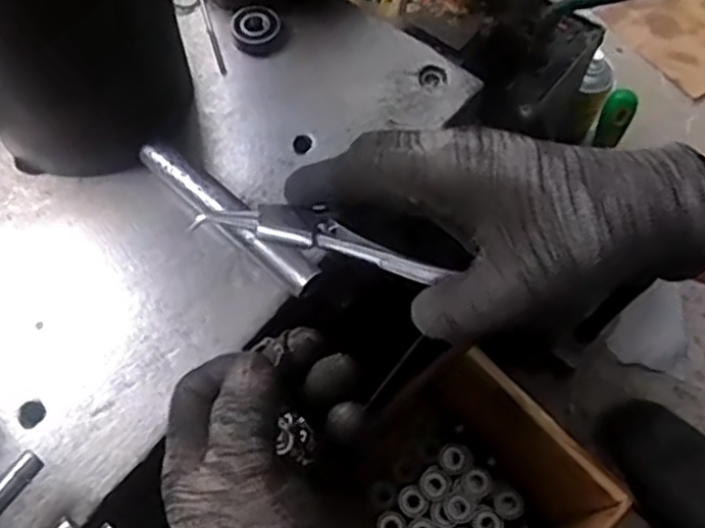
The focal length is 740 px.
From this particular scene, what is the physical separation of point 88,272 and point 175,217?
0.06m

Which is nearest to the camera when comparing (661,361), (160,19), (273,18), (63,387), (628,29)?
(63,387)

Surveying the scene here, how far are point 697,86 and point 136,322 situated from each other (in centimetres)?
93.8

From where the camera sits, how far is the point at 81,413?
1.291 feet

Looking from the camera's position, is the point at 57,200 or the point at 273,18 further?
the point at 273,18

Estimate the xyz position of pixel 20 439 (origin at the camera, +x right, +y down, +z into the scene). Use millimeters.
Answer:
(-174, 92, 385)

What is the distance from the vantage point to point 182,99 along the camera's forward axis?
483 mm

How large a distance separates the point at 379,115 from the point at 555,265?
0.738ft

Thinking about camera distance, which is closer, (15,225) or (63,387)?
(63,387)

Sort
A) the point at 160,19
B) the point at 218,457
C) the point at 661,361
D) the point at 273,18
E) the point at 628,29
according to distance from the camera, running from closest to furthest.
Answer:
the point at 218,457, the point at 160,19, the point at 273,18, the point at 661,361, the point at 628,29

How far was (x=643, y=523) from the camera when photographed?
80.3 cm

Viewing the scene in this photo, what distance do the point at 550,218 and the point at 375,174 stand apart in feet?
0.24

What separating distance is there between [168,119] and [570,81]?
52.6cm

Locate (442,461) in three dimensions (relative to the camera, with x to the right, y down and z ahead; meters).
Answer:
(0.092, 0.204, 0.783)

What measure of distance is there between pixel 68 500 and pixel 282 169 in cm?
22.5

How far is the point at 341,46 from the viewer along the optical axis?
20.32 inches

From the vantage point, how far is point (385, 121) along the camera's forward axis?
1.582ft

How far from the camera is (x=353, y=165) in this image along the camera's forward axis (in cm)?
31.9

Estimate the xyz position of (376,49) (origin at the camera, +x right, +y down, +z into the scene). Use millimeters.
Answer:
(17, -150, 513)

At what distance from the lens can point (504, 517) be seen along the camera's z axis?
766 millimetres

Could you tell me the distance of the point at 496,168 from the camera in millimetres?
304

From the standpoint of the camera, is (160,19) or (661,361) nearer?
(160,19)

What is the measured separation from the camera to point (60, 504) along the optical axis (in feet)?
1.22
